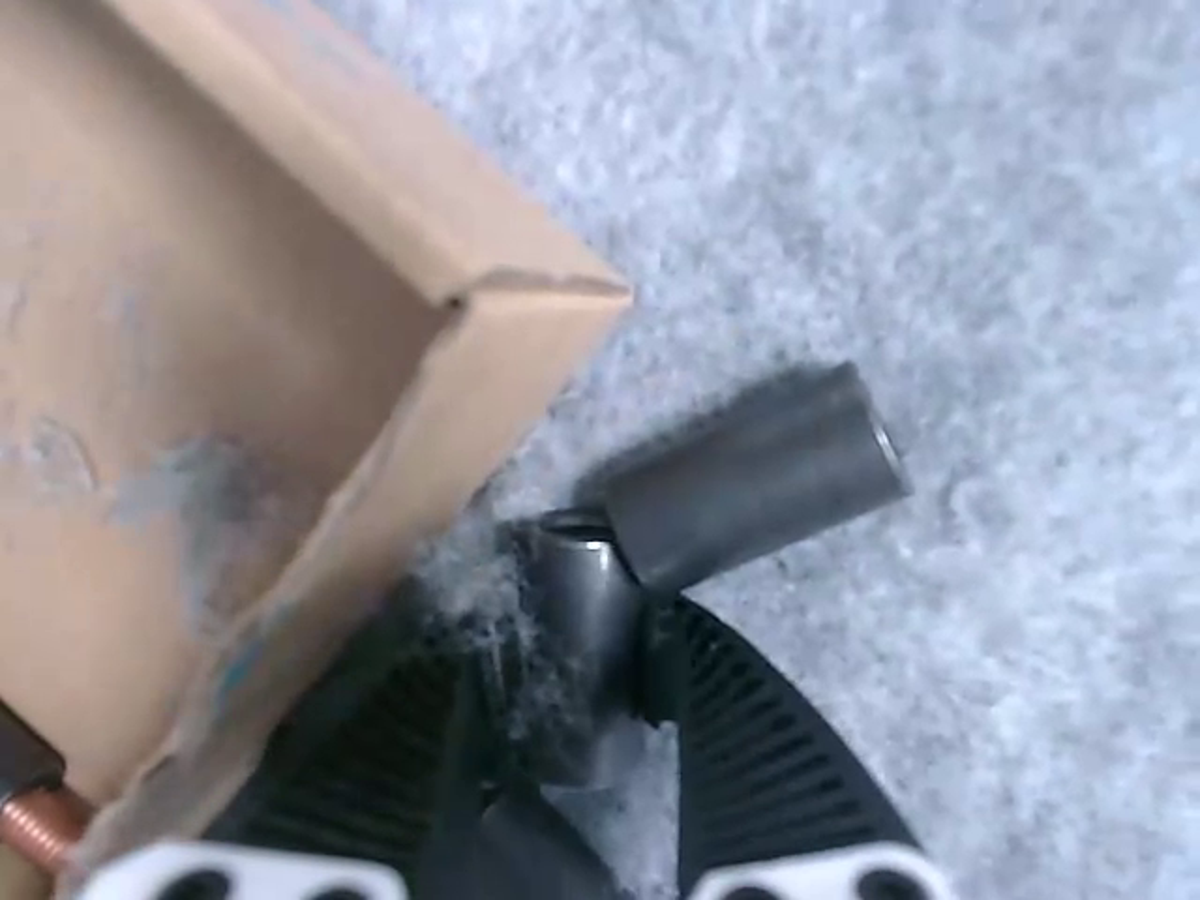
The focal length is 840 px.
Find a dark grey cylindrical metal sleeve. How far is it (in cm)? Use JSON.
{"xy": [801, 460], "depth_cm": 10.4}
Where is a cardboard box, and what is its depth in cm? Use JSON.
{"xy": [289, 317], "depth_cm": 12.5}
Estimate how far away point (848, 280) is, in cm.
10.7
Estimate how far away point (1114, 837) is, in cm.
10.9
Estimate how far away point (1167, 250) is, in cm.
9.8
